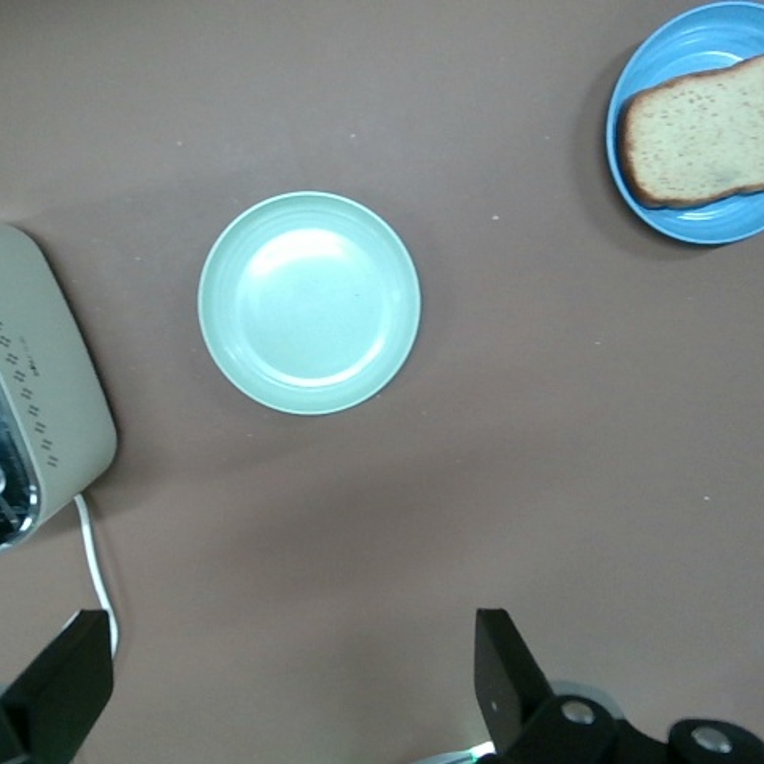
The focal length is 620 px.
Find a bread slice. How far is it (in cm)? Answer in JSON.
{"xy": [702, 139], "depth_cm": 53.3}
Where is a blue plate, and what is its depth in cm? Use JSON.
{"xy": [717, 35], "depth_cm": 53.3}
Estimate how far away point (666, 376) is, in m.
0.593
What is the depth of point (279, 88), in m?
0.544
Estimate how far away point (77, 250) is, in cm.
56.7
